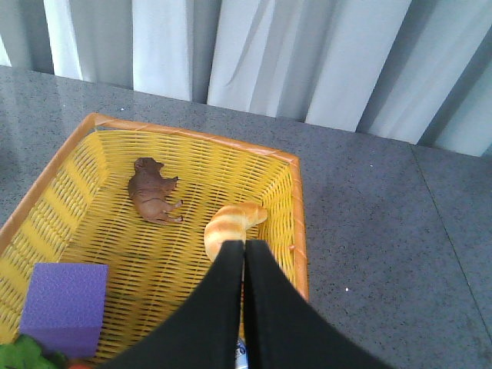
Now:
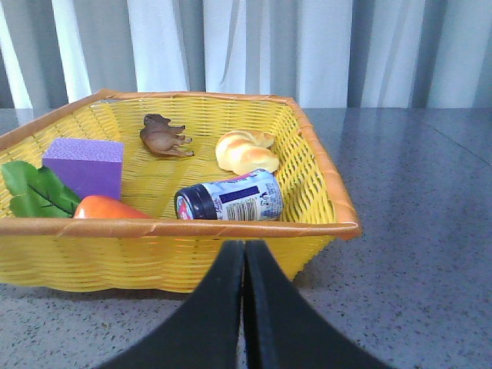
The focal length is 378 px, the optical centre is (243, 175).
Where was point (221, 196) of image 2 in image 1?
out of view
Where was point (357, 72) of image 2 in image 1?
[376, 100]
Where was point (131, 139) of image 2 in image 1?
[117, 177]
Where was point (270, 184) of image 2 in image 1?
out of view
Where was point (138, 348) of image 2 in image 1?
on the gripper
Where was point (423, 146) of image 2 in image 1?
[413, 232]
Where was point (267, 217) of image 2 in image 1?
out of view
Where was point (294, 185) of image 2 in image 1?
hidden
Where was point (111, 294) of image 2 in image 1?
out of view
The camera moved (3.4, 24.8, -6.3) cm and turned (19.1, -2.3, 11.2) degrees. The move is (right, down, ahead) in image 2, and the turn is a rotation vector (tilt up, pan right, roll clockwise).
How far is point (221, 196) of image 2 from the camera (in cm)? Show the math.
Same point in image 1: out of view, so can't triangulate
Depth ≈ 29.4 cm
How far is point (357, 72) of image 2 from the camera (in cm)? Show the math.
Same point in image 1: (376, 100)
Lens distortion: small
Without the rotation = (376, 100) rotated by (-19.1, 2.3, -11.2) degrees = (386, 201)
Shift in y = 201 - 72 = 129 px
Pixels from centre = 201 - 175 = 26 px
Depth = (focal length × move down - pixels from centre × move ahead) / shift = (378 × 24.8 - 26 × (-6.3)) / 129 = (9374.4 - (-163.8)) / 129 = 9538.2 / 129 = 73.9 cm
